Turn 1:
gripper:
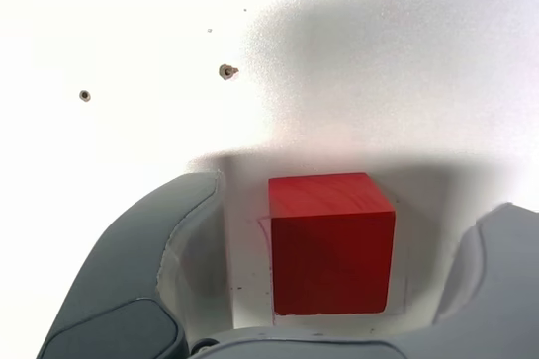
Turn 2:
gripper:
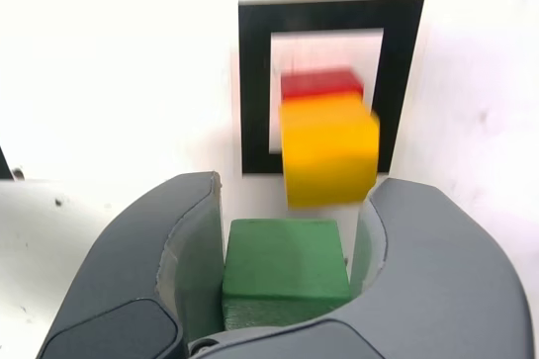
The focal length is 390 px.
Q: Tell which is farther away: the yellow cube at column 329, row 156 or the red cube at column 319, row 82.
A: The red cube.
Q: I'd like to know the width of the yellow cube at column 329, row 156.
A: 3.9 centimeters.
